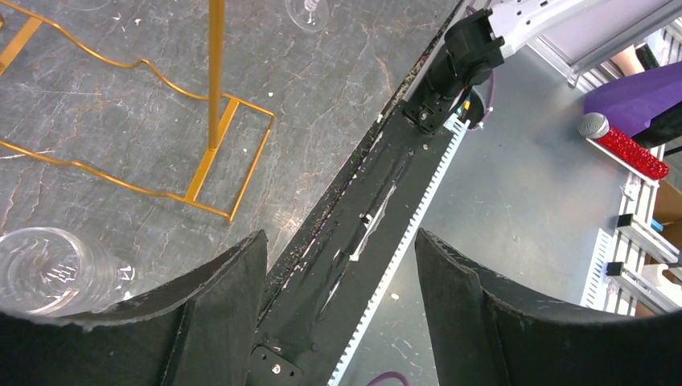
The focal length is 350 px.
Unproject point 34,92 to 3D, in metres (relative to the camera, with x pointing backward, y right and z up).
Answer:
(-0.416, -0.375, 0.122)

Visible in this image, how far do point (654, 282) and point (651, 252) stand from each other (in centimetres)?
6.1

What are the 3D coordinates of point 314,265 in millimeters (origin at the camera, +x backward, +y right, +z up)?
(-474, -43, -97)

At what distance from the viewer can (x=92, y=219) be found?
1.319ft

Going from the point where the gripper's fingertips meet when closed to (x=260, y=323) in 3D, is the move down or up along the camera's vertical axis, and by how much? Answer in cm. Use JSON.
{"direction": "down", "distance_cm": 14.3}

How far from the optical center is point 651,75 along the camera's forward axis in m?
0.654

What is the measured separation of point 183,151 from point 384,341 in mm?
372

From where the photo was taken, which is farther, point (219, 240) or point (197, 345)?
point (219, 240)

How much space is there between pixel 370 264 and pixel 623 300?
1.695 feet

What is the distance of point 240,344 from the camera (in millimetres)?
109

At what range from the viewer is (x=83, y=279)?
31.7 centimetres

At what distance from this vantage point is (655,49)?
86.7 cm

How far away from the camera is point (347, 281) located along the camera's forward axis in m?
0.482

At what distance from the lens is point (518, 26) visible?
466 mm

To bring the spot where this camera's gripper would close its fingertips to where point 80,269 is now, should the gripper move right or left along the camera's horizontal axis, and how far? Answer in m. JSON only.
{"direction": "left", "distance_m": 0.229}

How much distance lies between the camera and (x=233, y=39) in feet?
1.708

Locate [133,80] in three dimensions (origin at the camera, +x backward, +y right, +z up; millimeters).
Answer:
(-457, -282, 151)

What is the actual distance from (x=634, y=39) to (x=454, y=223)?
52.7 cm

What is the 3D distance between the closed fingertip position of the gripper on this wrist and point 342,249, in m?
0.347

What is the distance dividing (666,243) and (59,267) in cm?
96.9

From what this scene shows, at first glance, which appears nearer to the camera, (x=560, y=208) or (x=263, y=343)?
(x=263, y=343)

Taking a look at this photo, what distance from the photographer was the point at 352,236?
502 mm

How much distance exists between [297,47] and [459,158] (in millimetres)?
327

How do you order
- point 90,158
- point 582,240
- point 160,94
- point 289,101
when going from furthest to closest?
point 582,240, point 289,101, point 160,94, point 90,158

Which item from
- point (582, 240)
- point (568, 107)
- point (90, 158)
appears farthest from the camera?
point (568, 107)

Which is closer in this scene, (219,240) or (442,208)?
(219,240)

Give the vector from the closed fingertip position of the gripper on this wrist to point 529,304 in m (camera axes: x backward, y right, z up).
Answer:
(0.076, 0.041, -0.005)
